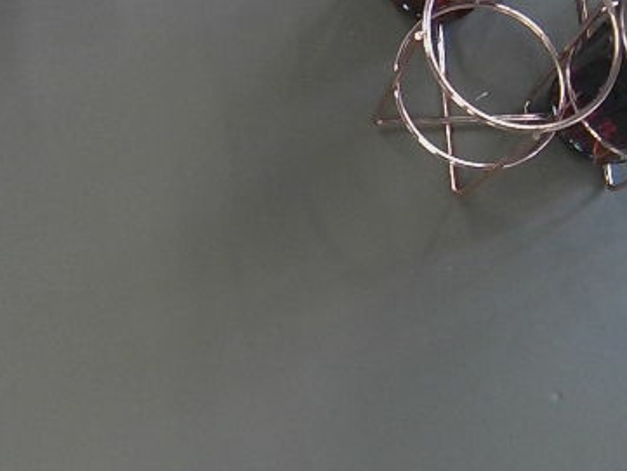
How far from the camera would you say the spot at [459, 153] is?
Answer: 454 mm
What is the true 3D distance from the spot at [398, 219] to the spot at [181, 348]?
Answer: 135 mm
What is the distance between the camera and the spot at [181, 348]?
Answer: 415 mm
For this image, determine the depth of the spot at [330, 47].
Answer: 456 mm
What's the z-distance of the spot at [464, 169] from the camera?
Answer: 452 mm
Depth reading at the spot at [452, 339]?
Answer: 433 mm
How far into the scene is the spot at [398, 219], counting from the camera?
Answer: 442 mm
If I drew a straight line from the spot at [464, 169] to the spot at [178, 470], how long would it be?
Answer: 222 mm
